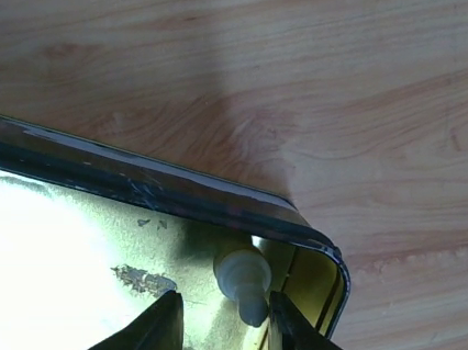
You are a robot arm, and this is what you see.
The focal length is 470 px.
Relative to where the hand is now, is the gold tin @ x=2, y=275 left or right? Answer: Left.
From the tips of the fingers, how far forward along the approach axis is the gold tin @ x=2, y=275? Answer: ~0.015 meters.
